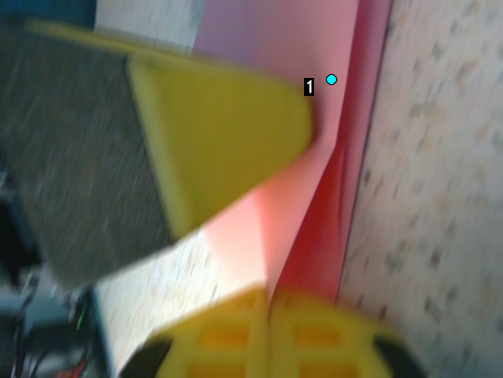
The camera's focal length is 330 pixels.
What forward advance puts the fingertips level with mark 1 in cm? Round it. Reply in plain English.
Along the gripper's pointing direction, mark 1 lies ahead of the fingertips by 2 cm.
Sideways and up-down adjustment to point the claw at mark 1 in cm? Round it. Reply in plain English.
Centering the claw on mark 1 means moving it 2 cm right and 6 cm up.
